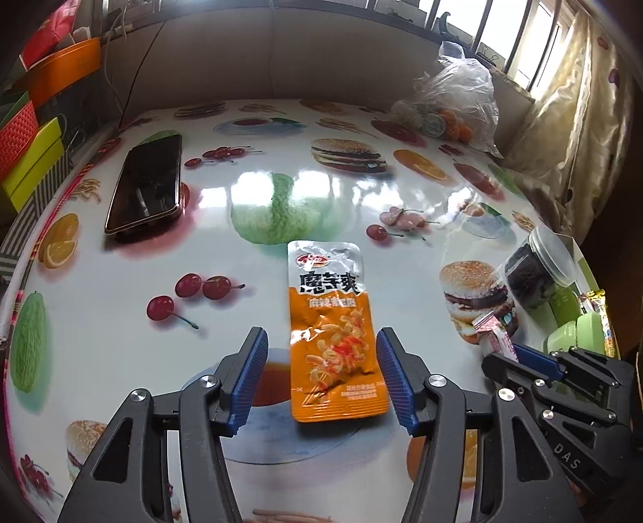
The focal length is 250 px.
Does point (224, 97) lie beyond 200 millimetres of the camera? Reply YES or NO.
YES
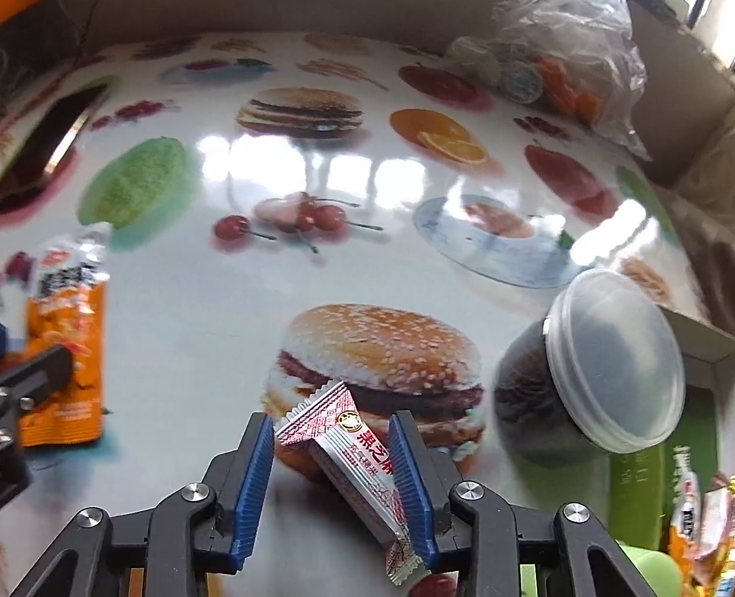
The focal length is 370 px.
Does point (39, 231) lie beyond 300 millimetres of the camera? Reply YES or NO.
NO
